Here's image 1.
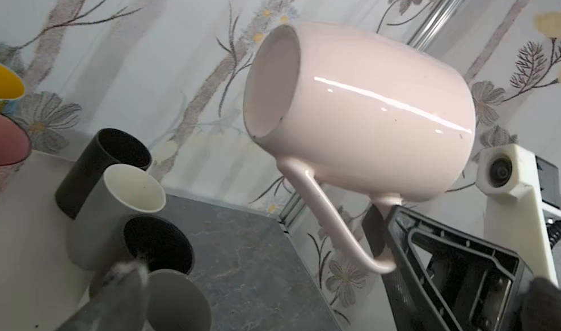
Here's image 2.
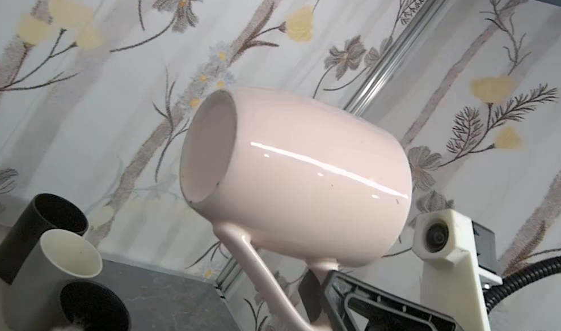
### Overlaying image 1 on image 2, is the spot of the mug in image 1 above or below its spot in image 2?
above

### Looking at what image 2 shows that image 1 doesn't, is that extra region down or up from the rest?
up

